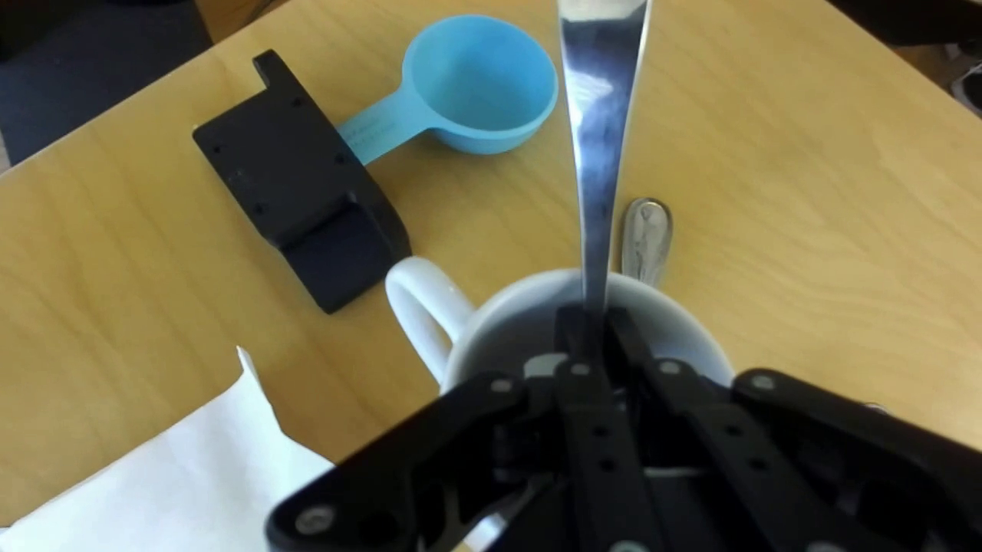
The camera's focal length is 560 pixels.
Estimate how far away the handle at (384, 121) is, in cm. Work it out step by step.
True size: about 2.2 cm
Endpoints: (374, 104), (399, 145)
Size in the image = sqrt((399 - 374)^2 + (145 - 104)^2) = 48 px
Distance from the camera = focal length * true size / size in the image = 560 * 2.2 / 48 = 25.7 cm
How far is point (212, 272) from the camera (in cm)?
23.8
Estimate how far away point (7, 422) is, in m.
0.207
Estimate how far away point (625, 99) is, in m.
0.153
